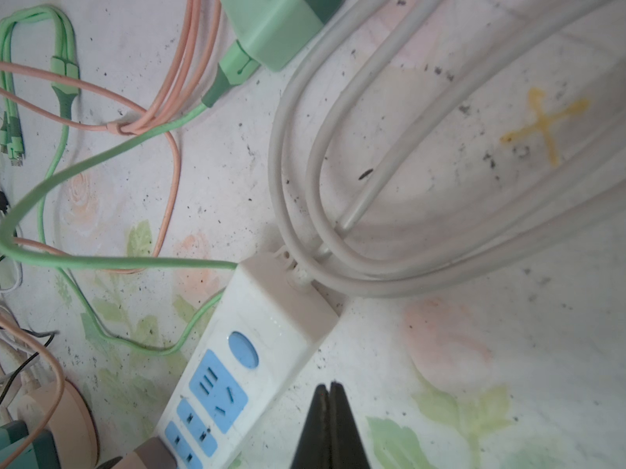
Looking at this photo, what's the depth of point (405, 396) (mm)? Roughly 122 mm from the viewpoint.
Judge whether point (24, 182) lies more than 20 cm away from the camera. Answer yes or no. yes
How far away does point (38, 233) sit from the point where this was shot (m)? Close to 0.292 m.
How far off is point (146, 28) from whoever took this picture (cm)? 18.6 cm, roughly.
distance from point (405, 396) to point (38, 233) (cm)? roughly 37.9 cm
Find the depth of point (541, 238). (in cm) About 9.0 cm.
